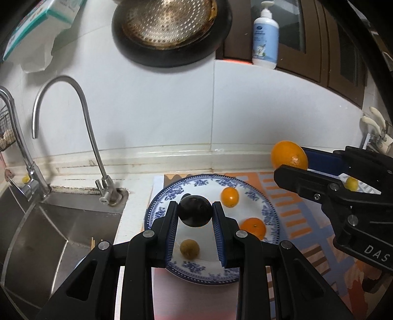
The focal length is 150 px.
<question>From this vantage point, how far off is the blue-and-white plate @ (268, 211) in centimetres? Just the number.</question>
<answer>23.4</answer>
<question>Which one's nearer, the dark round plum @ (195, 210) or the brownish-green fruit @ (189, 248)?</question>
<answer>dark round plum</answer>
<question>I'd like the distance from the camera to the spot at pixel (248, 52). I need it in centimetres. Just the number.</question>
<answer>27.0</answer>
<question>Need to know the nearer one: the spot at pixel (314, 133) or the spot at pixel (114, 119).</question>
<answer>spot at pixel (114, 119)</answer>
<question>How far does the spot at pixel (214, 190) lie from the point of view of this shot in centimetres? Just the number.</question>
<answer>28.9</answer>
